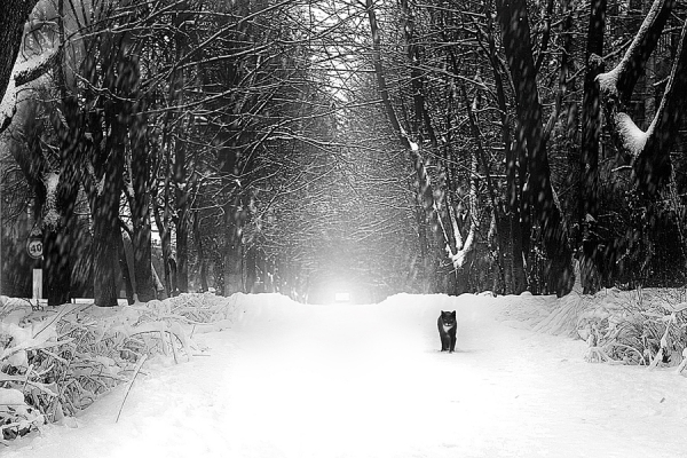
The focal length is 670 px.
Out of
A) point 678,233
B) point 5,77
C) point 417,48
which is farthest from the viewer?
point 417,48

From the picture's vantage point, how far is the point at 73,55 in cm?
1460

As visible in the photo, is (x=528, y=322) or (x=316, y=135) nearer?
(x=528, y=322)

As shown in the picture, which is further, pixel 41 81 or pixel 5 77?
pixel 41 81

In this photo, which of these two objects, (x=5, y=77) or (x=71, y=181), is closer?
(x=5, y=77)

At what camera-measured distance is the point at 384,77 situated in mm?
24109

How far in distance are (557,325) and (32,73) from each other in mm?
9828

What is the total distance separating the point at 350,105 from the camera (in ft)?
53.6

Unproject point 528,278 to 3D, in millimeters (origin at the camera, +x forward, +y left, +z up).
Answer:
(19297, -5301, -1428)

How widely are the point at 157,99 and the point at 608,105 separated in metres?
13.1

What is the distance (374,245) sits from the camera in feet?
193

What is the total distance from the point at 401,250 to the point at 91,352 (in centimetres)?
4634

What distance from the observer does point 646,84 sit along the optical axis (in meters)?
24.8

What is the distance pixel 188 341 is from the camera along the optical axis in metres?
7.93

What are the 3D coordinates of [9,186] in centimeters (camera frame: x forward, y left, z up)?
(2884, 1430, 184)

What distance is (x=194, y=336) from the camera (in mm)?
9320

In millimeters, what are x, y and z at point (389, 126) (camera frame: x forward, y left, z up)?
(30766, -2119, 4684)

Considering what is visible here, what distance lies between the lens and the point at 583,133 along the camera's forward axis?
1369 cm

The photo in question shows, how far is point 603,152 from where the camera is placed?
911 inches

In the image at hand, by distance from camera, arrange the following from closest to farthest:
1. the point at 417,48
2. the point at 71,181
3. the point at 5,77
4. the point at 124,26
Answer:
the point at 5,77 < the point at 124,26 < the point at 71,181 < the point at 417,48

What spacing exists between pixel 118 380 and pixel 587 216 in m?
10.3

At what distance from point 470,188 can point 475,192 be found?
4.14ft

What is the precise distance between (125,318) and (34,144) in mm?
10226
